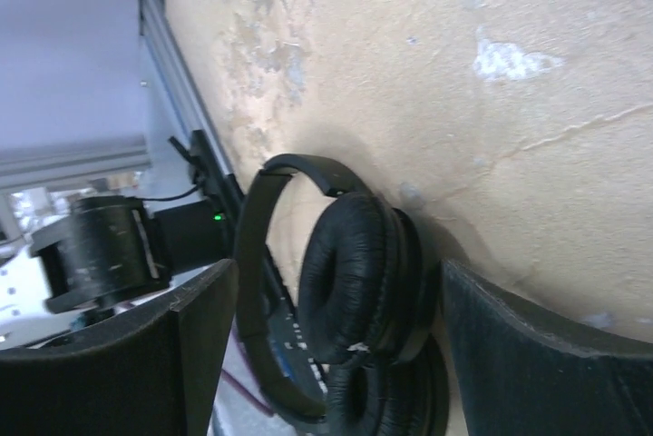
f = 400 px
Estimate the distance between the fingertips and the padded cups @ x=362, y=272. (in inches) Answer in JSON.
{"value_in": 0.4}
